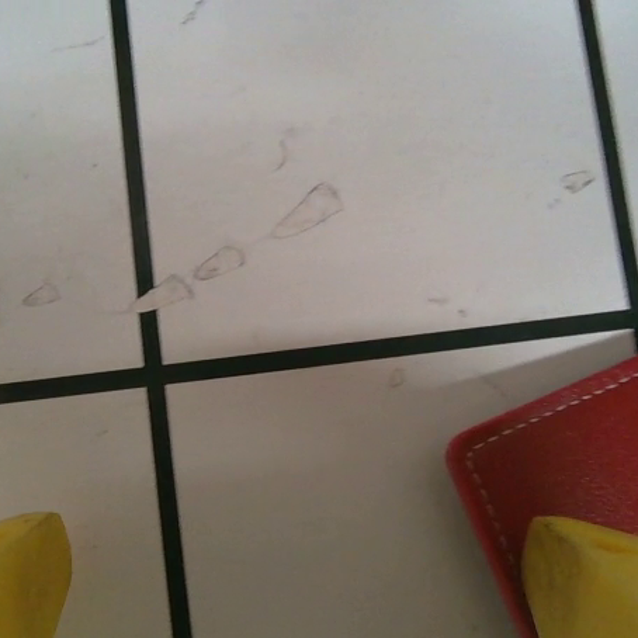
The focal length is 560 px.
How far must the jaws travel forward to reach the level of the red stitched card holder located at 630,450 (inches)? 0.5 in.
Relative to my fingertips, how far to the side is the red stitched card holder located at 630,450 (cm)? 6.1 cm to the right.
